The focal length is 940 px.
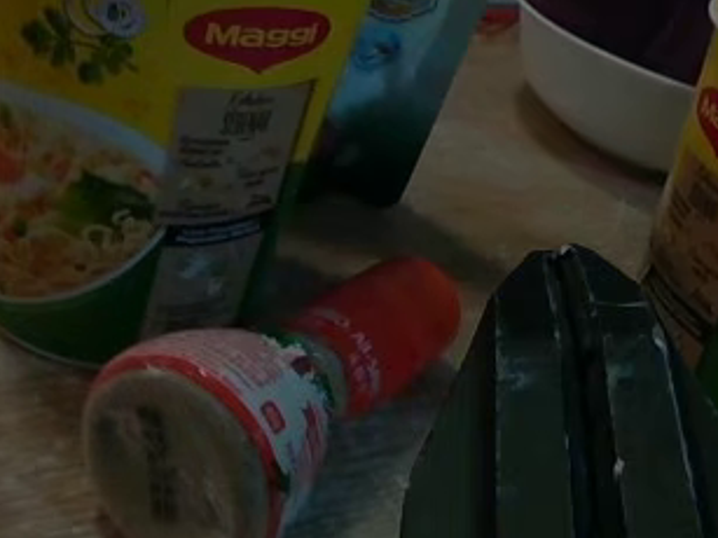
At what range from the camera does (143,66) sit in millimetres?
171

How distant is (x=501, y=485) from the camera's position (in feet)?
0.237

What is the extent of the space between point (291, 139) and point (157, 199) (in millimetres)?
29

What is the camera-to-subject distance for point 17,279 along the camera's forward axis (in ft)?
0.677

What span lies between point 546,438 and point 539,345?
11mm

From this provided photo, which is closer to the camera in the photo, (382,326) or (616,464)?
(616,464)

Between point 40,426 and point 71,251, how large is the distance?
0.036 metres

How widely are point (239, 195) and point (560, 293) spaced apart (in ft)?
0.377

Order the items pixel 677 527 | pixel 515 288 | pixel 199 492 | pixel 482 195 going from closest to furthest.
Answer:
pixel 677 527
pixel 515 288
pixel 199 492
pixel 482 195

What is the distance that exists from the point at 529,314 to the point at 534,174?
26.6 cm

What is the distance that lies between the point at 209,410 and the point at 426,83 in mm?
137

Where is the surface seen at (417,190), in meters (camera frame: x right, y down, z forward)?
(0.021, -0.026, 0.316)

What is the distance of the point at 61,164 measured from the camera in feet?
0.608

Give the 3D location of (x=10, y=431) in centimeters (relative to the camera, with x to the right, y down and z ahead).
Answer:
(-6.7, 3.1, 20.0)

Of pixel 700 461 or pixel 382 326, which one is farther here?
pixel 382 326

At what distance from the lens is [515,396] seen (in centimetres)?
7.9

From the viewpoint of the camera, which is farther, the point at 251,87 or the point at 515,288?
the point at 251,87

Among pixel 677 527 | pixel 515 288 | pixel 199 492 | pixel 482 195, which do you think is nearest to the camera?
pixel 677 527

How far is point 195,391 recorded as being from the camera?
0.535ft

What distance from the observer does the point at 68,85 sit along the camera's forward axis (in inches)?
6.88

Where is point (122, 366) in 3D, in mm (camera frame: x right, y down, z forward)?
(-39, 16, 169)

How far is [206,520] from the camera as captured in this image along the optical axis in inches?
6.73

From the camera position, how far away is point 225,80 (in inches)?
6.93
